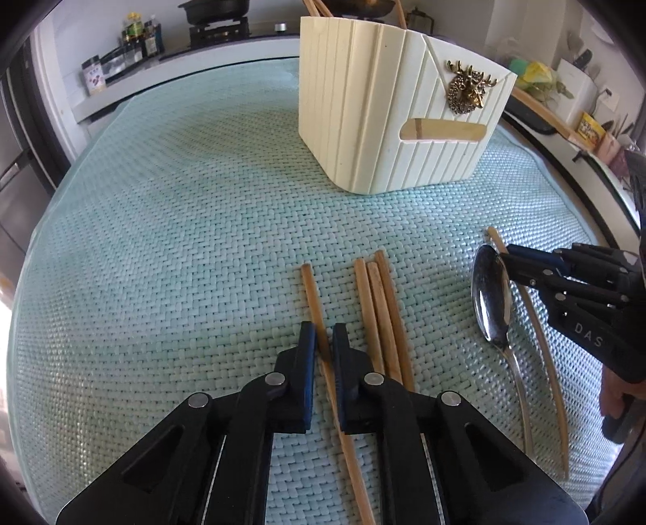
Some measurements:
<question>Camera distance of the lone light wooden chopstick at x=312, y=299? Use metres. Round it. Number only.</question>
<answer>0.13</answer>
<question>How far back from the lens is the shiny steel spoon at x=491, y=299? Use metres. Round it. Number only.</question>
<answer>0.12</answer>
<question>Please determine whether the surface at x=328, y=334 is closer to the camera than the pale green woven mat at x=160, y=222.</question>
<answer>Yes.</answer>
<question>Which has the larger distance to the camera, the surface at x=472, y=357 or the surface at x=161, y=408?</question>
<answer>surface at x=472, y=357</answer>
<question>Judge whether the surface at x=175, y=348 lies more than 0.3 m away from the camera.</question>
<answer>No.</answer>
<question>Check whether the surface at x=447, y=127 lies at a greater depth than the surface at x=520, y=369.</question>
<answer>Yes.</answer>
